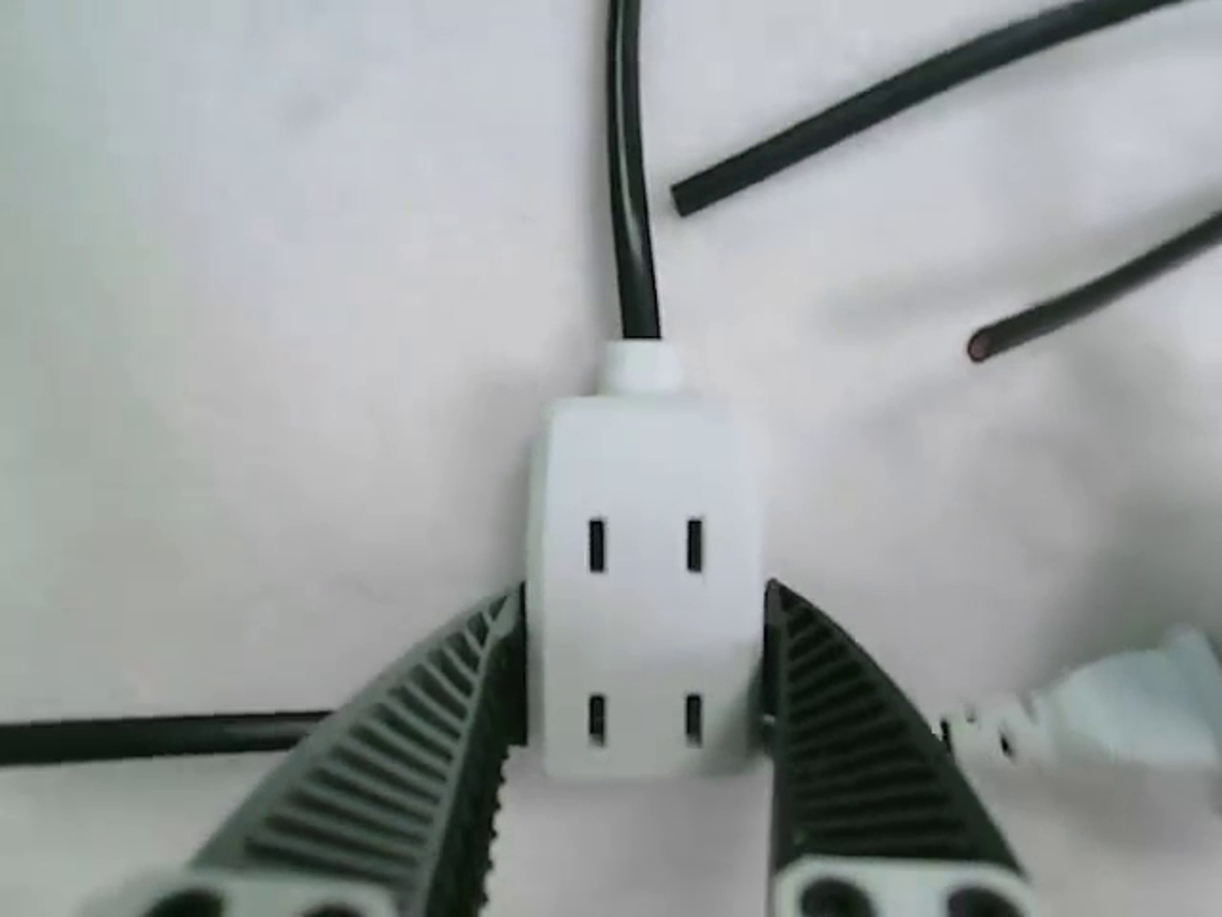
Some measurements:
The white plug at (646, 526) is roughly 2.9 cm across.
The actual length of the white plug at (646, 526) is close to 5.5 cm.
